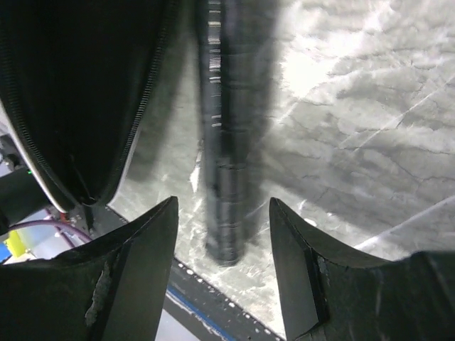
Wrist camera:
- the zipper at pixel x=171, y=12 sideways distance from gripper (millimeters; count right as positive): -29
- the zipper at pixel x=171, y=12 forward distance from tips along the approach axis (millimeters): 80
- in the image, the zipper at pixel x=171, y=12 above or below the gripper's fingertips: above
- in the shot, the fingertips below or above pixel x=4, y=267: above
